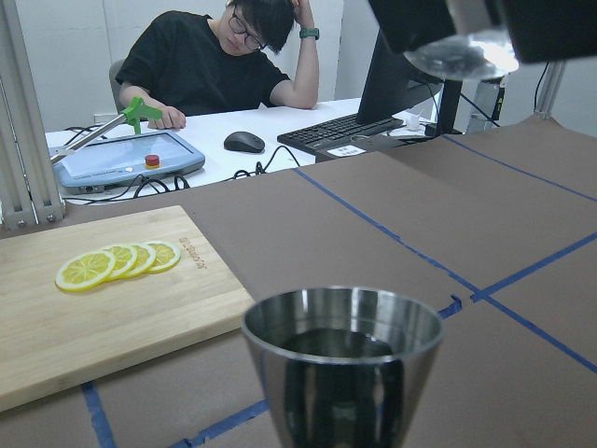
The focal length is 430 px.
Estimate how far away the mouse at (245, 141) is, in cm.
109.2
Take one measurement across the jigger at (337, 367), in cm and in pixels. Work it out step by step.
Real size: about 4.2 cm
Edge pixels: (256, 367), (430, 367)
Size in pixels = 430 - 256 = 174 px
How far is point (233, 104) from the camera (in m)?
1.50
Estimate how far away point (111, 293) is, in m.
0.42
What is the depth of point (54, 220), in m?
0.55
